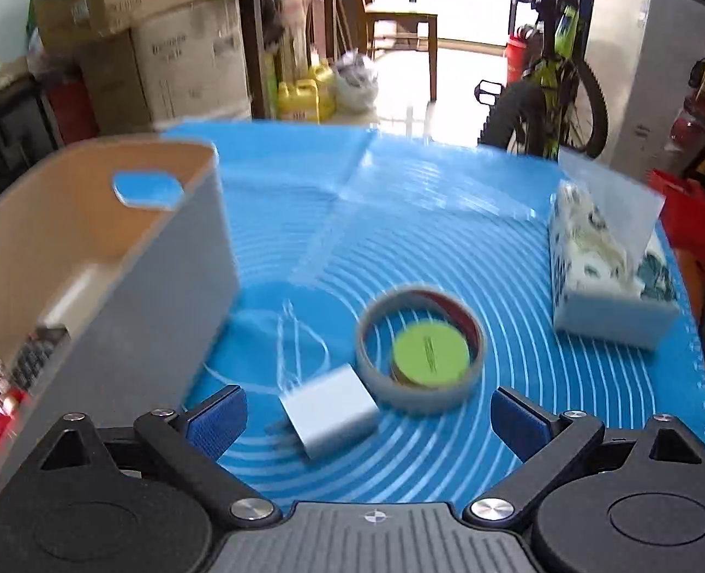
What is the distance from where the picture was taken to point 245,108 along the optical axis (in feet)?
3.704

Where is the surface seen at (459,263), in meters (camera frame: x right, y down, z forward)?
(0.088, -0.019, 0.328)

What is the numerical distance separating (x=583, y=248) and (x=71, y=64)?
1194 millimetres

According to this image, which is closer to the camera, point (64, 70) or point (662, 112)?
point (64, 70)

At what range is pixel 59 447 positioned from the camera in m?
0.070

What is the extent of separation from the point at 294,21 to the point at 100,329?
5.066 ft

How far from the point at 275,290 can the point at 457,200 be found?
20.2 centimetres

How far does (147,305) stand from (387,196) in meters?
0.272

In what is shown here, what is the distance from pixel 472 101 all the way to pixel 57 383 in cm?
205.7

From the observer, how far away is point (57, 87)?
76.4 cm

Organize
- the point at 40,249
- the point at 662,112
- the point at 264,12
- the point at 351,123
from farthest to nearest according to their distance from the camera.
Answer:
the point at 351,123
the point at 264,12
the point at 662,112
the point at 40,249

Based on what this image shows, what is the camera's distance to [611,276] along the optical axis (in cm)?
23.7

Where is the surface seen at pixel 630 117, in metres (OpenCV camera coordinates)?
(0.878, -0.554, 1.003)

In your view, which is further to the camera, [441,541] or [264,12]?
[264,12]

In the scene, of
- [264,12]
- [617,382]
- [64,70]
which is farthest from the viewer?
[264,12]

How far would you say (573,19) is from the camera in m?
0.831

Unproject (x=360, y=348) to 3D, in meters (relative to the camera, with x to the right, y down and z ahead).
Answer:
(0.005, 0.039, 0.255)

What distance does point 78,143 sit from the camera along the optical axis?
0.888m

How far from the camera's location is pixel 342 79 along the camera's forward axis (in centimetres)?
155.7

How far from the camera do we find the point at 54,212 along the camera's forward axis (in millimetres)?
290

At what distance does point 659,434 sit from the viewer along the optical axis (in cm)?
7.1

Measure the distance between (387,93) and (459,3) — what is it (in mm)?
1360

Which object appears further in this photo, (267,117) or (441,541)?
(267,117)
